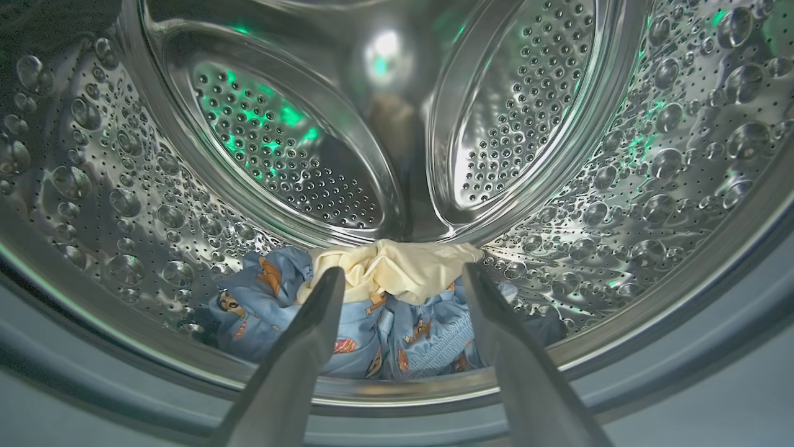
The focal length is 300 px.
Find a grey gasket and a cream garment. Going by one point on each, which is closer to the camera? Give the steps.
Grey gasket: pixel (682, 379), depth: about 12.0 cm
Cream garment: pixel (397, 269), depth: about 22.7 cm
Comparison: 12.0 < 22.7
Answer: grey gasket
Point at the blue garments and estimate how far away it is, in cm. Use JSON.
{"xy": [260, 311], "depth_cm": 21.2}
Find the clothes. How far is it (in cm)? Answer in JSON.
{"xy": [372, 338], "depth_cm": 22.4}
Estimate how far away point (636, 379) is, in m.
0.13
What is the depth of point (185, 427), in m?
0.13
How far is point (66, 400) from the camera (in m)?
0.10
